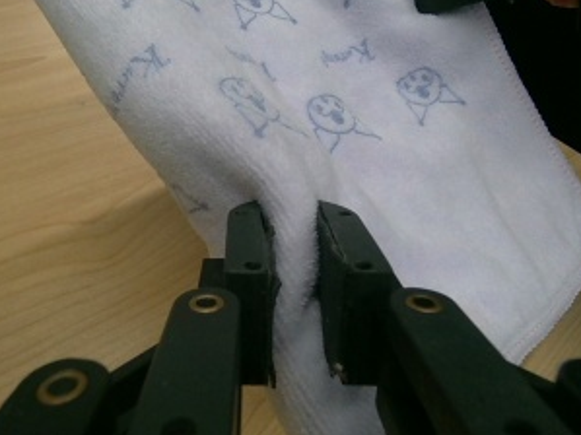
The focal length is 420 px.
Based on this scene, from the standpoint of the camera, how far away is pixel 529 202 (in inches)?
7.12

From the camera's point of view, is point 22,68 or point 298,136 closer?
point 298,136

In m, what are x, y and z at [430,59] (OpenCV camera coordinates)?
(0.057, -0.066, 0.180)

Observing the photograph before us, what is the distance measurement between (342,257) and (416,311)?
0.056ft

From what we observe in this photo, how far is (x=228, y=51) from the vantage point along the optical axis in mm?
126

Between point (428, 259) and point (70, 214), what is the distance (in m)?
0.177

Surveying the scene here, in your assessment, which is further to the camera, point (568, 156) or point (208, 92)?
point (568, 156)

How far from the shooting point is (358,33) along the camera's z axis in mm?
179

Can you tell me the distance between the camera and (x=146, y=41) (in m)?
0.100

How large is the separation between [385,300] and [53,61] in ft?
1.029

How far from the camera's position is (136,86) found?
0.310 feet

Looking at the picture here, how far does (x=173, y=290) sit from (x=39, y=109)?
0.158 meters

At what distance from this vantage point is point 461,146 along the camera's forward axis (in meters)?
0.176

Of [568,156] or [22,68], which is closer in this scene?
[22,68]

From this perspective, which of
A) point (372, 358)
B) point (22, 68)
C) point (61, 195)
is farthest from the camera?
point (22, 68)

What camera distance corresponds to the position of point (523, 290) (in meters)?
0.156

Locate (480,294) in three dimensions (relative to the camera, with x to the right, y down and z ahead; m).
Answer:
(0.061, 0.025, 0.145)

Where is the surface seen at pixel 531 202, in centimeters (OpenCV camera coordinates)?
(9.7, -0.6, 18.1)

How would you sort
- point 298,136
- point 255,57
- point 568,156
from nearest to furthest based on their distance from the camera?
point 298,136 → point 255,57 → point 568,156

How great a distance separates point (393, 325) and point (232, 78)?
7.3 centimetres

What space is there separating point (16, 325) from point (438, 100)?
20.4 centimetres

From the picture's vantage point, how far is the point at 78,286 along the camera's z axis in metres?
0.190

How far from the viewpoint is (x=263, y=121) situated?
0.104 m
